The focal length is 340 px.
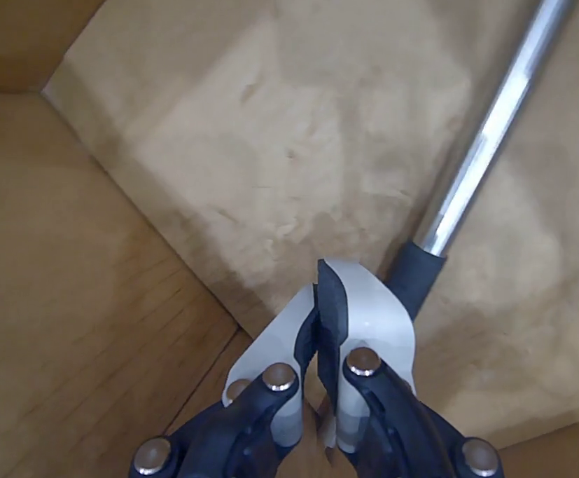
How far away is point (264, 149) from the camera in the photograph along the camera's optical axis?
149 millimetres

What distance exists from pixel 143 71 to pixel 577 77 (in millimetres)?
171

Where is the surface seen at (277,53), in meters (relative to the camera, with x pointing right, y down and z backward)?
(-0.005, -0.071, -0.136)

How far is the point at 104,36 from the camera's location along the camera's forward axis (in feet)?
0.492

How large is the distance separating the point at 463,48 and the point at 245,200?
4.22 inches

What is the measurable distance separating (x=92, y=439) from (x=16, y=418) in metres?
0.023

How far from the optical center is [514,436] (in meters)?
0.165

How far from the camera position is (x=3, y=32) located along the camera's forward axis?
12.8cm

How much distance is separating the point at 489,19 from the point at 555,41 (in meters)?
0.025

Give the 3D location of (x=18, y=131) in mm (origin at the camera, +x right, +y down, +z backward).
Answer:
(-110, -43, -148)

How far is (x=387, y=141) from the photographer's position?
0.135 m

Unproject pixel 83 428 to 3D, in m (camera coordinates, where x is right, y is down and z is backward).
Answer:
(-0.066, 0.061, -0.108)

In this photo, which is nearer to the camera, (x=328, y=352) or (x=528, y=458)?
(x=328, y=352)

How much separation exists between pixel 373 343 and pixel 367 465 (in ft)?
0.097

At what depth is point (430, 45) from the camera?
121 mm

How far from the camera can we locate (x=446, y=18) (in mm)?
117

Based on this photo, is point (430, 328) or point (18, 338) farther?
point (430, 328)

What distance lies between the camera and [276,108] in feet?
0.466

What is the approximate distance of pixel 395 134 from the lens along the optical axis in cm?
13.4

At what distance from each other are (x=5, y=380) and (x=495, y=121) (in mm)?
181
